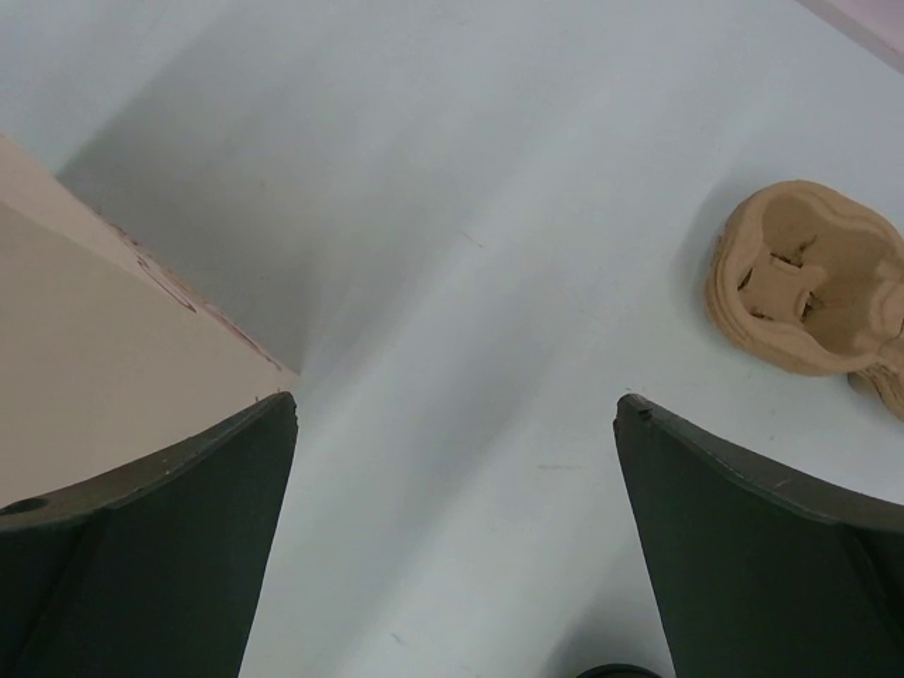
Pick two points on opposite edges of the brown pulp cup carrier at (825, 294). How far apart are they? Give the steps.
Physical size ~ 10.7 cm
Edge pixels: (793, 371), (863, 206)
Apparent size = sqrt((863 - 793)**2 + (371 - 206)**2) = 179 px
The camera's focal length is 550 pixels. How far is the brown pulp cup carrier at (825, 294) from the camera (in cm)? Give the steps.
Distance from the camera = focal length * physical size / apparent size = 550 * 10.7 / 179 = 32.9 cm
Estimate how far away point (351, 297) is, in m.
0.360
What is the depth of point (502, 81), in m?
0.391
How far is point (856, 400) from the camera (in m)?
0.366
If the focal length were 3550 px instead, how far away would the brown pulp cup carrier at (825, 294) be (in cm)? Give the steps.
Distance from the camera = focal length * physical size / apparent size = 3550 * 10.7 / 179 = 212.2 cm
